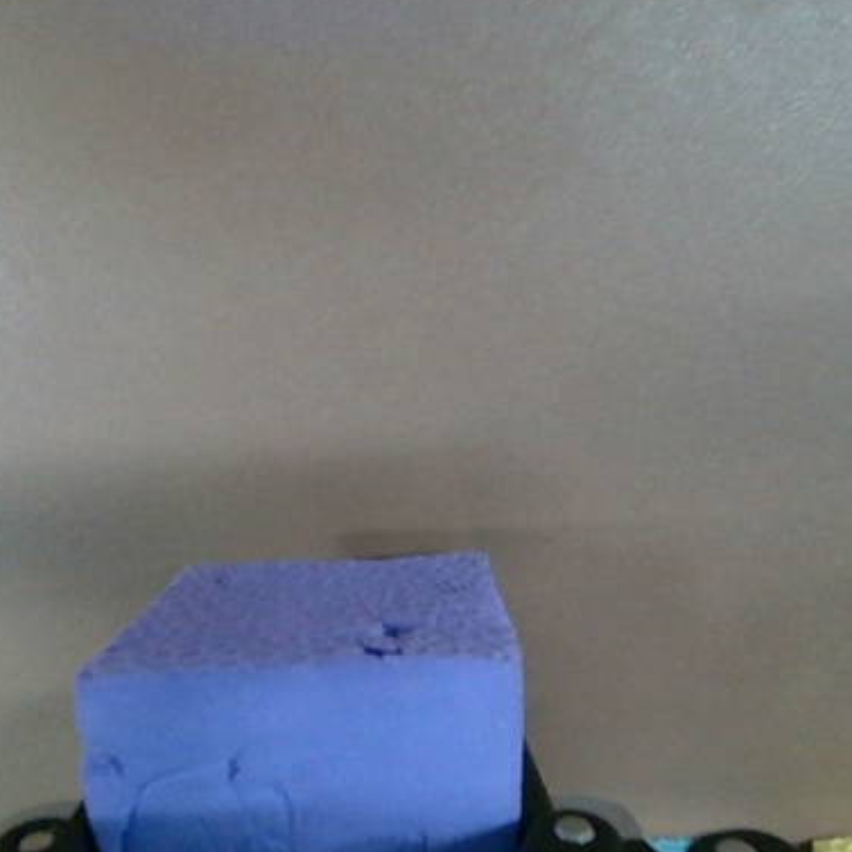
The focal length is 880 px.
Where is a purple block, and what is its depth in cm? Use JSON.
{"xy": [303, 726], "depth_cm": 11.0}
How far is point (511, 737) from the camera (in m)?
0.11
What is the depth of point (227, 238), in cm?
19.0
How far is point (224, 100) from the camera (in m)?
0.18
